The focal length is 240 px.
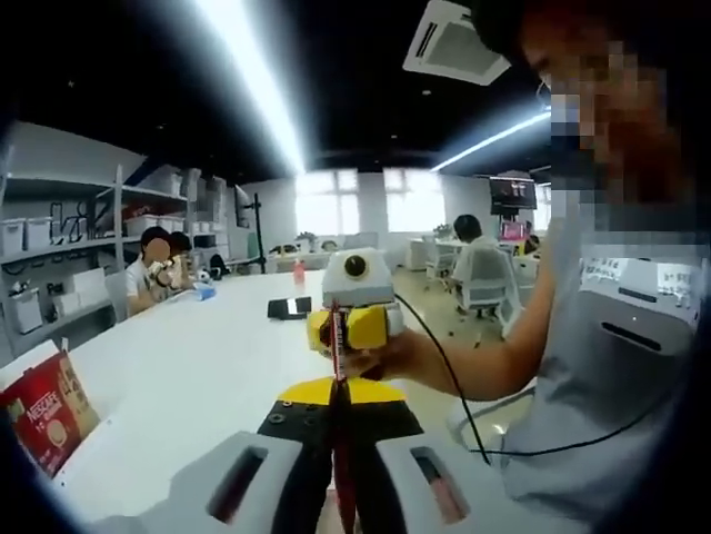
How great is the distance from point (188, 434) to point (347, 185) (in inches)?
194.55

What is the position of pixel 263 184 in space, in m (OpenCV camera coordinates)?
(-1.848, -1.845, 4.616)

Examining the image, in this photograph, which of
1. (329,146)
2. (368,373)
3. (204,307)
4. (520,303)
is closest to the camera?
(368,373)

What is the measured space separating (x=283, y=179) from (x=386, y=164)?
2223mm

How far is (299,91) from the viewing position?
2.057 meters

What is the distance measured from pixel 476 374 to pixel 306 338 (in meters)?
0.506

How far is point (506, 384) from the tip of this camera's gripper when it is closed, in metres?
0.283

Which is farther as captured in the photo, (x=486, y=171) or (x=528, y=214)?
(x=486, y=171)

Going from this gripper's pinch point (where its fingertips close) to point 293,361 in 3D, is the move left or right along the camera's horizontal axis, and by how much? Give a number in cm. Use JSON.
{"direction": "left", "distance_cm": 13.3}

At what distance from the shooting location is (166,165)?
2354mm

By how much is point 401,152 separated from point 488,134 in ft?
5.809

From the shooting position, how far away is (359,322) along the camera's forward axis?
15.2 cm

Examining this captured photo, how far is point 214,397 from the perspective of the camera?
1.224 ft

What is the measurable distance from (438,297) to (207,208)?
405.5 centimetres

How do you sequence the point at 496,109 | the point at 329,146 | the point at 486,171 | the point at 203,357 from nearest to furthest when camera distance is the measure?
the point at 203,357 → the point at 496,109 → the point at 329,146 → the point at 486,171

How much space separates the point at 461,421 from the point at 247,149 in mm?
4290

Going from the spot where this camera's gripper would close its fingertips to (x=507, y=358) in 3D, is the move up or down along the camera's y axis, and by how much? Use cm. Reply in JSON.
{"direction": "down", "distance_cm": 7.6}

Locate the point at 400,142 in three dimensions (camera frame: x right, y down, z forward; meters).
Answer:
(0.928, -2.288, 3.745)

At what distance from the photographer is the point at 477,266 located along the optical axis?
5.142 ft

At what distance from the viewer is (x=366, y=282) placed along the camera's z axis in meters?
0.259

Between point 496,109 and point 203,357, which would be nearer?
point 203,357

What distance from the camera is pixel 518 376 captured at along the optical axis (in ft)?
0.809

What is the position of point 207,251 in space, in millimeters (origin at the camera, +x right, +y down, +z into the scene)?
(-2363, -292, 3394)

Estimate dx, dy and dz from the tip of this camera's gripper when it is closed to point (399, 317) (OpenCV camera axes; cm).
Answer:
(4.7, -0.8, 7.7)

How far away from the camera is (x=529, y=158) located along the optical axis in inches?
140.87

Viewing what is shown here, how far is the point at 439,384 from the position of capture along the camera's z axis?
26.6cm
